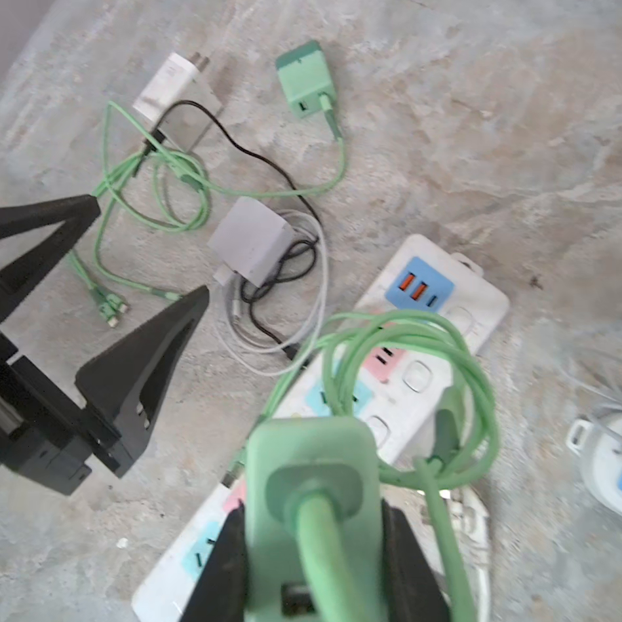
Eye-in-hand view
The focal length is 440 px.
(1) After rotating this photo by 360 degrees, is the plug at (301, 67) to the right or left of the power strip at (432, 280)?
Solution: Left.
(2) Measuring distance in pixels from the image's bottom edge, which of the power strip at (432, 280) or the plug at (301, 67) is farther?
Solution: The plug.
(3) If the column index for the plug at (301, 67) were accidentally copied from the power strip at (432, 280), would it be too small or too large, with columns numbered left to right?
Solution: Too large.
